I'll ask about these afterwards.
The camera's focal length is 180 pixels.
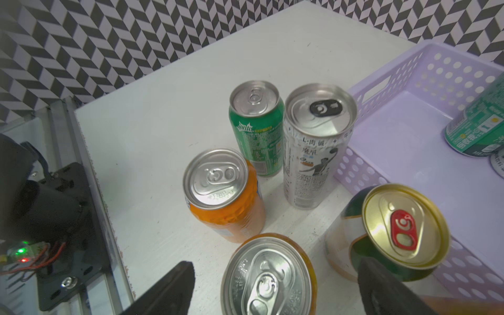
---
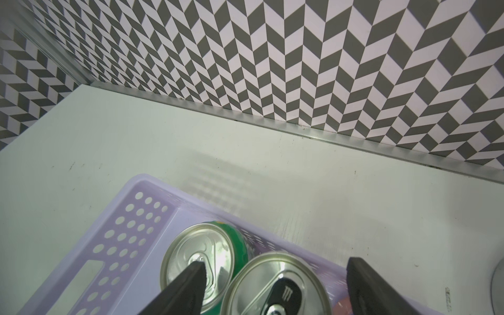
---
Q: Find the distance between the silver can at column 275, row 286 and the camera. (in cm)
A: 8.8 cm or so.
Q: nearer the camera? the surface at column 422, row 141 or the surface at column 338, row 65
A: The surface at column 338, row 65, I think.
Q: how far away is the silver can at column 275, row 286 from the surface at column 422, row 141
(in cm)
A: My estimate is 30.9 cm.
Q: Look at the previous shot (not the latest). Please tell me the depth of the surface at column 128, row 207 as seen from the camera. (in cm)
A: Roughly 25.7 cm from the viewpoint.
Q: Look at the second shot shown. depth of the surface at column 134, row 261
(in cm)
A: Approximately 23.1 cm.
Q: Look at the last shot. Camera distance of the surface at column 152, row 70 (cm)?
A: 36.3 cm, roughly.
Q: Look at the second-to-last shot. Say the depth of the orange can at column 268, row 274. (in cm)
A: Roughly 10.9 cm.
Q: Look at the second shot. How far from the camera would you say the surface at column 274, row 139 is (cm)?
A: About 32.5 cm from the camera.
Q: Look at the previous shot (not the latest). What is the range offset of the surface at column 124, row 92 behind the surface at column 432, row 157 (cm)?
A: The surface at column 124, row 92 is farther by 11.8 cm.
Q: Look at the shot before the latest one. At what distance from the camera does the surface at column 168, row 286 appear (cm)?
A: Somewhere near 7.1 cm.
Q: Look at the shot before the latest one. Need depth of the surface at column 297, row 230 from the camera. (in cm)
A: I'd estimate 22.6 cm.
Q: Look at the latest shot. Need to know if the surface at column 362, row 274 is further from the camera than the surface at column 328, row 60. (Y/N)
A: N
